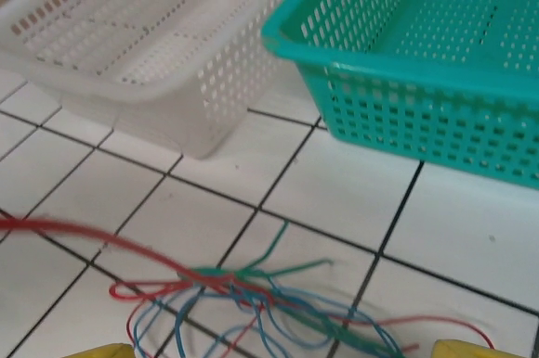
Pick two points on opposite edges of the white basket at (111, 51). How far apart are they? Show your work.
Actual size ≈ 20.2 cm
Edge pixels: (26, 78), (270, 78)
Size in the image = 270 − 26 = 244 px
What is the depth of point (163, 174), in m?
0.333
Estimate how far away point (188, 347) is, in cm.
23.9
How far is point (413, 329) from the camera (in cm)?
22.0
